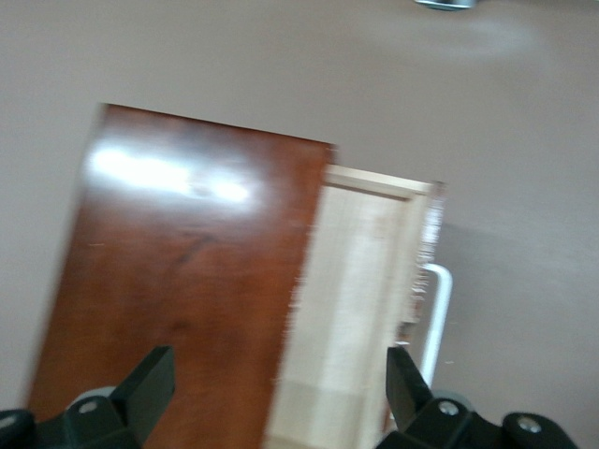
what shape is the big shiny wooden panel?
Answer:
it's a flat four-sided panel with straight edges.
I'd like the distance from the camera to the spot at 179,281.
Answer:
360 mm
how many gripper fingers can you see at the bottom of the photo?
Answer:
two
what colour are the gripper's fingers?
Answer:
black
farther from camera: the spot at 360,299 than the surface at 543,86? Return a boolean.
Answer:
False
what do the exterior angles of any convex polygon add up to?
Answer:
they always add up to 360 degrees, taking one at each corner.
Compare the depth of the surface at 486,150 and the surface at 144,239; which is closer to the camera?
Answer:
The surface at 144,239
